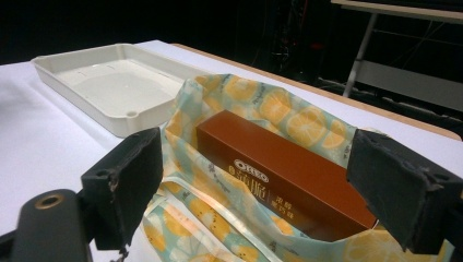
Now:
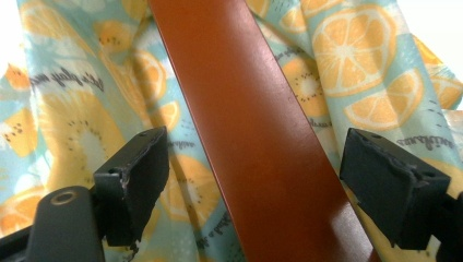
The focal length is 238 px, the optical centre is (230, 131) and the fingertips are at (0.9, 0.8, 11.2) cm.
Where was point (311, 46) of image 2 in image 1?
[287, 134]
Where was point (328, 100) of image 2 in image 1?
[311, 149]
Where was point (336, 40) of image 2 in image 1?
[298, 125]
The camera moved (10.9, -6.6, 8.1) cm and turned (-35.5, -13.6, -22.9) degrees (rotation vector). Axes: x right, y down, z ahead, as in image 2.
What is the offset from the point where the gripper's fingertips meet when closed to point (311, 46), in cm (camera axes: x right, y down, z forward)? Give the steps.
Same point in image 1: (287, 134)
Lens distortion: small
With the camera's turn undone = (287, 134) rotated by (35.5, 13.6, 22.9) degrees = (397, 8)
Parallax in x = 397 - 311 = 86 px
Pixels from centre = 397 - 230 = 167 px
Depth = (focal length * move right - pixels from centre * move ahead) / parallax = (238 * 10.9 - 167 * 8.1) / 86 = (2594.2 - 1352.7) / 86 = 1241.5 / 86 = 14.4 cm
Right of the camera = (x - centre x) * depth / focal length = (311 - 230) * 14.4 / 238 = 4.9 cm
Down from the camera = (y - centre y) * depth / focal length = (46 - 131) * 14.4 / 238 = -5.1 cm
Offset = (right, down, depth) - fingertips = (4.9, -5.1, 14.4) - (0.9, 0.8, 11.2) = (4.0, -5.9, 3.2) cm
Between the fingers? no
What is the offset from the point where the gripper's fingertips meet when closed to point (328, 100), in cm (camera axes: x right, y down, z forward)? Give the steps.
Same point in image 1: (311, 149)
Lens distortion: small
With the camera's turn undone = (311, 149) rotated by (35.5, 13.6, 22.9) degrees = (412, 39)
Parallax in x = 412 - 328 = 84 px
Pixels from centre = 412 - 230 = 182 px
Depth = (focal length * move right - pixels from centre * move ahead) / parallax = (238 * 10.9 - 182 * 8.1) / 84 = (2594.2 - 1474.2) / 84 = 1120 / 84 = 13.3 cm
Right of the camera = (x - centre x) * depth / focal length = (328 - 230) * 13.3 / 238 = 5.5 cm
Down from the camera = (y - centre y) * depth / focal length = (100 - 131) * 13.3 / 238 = -1.7 cm
Offset = (right, down, depth) - fingertips = (5.5, -1.7, 13.3) - (0.9, 0.8, 11.2) = (4.6, -2.5, 2.1) cm
Between the fingers? no
